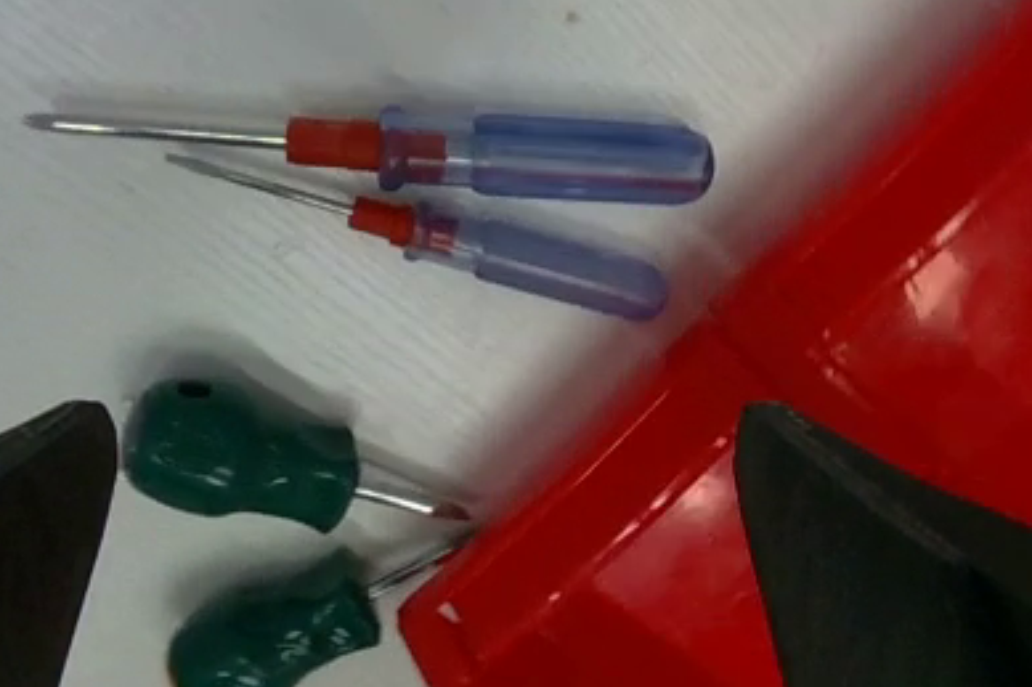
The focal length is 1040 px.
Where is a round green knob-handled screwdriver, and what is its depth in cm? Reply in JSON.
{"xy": [216, 446], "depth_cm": 25.4}
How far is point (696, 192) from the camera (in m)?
0.25
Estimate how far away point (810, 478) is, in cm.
11.8
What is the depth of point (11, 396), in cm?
27.6
